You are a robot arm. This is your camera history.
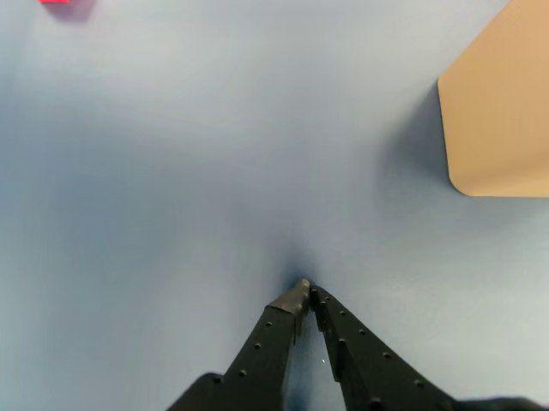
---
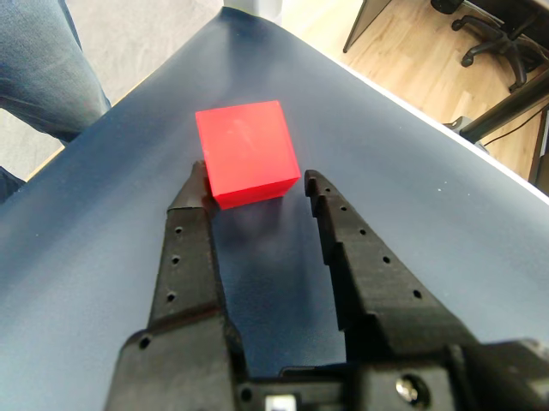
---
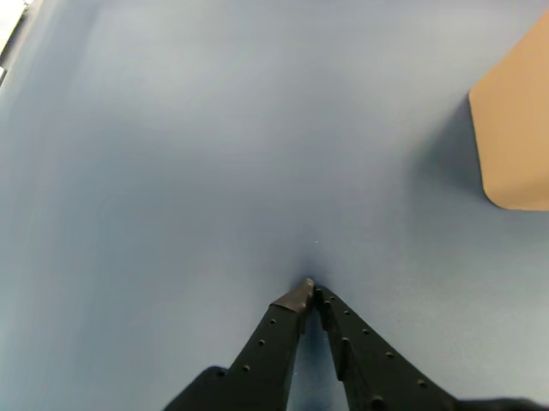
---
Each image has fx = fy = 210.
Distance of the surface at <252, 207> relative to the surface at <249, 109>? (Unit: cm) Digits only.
7.0
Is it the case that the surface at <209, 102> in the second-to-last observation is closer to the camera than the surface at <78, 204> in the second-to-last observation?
Nope.
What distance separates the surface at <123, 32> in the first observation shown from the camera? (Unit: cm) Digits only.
14.7
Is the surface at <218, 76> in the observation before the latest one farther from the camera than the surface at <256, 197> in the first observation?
Yep.
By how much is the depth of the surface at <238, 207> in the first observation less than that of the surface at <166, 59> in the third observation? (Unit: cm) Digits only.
4.0
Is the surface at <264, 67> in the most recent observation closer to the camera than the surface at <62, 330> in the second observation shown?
Nope.
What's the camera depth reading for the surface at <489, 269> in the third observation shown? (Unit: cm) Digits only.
10.9
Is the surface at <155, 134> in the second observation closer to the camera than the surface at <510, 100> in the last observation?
Nope.
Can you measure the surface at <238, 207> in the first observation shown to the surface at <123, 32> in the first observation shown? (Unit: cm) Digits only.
15.1
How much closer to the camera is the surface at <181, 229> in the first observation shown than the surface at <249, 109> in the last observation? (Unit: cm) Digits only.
2.0
